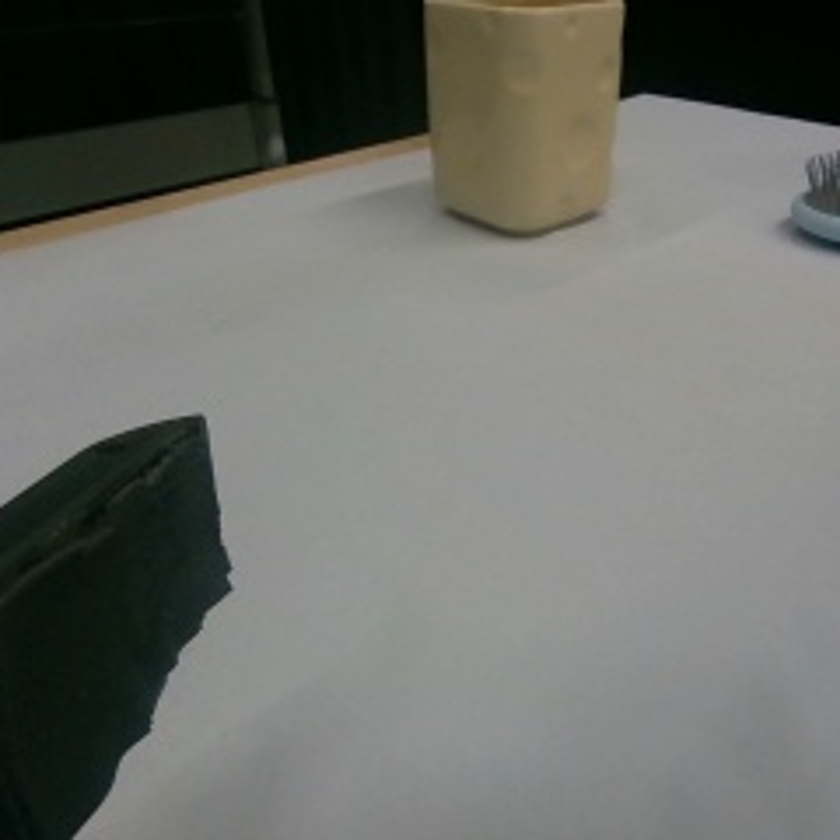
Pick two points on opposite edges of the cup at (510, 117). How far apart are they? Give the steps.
Actual size ≈ 9.7 cm
Edge pixels: (432, 117), (614, 117)
Apparent size = 614 − 432 = 182 px
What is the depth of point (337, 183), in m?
0.498
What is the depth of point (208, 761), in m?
0.158
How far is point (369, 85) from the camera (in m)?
1.729
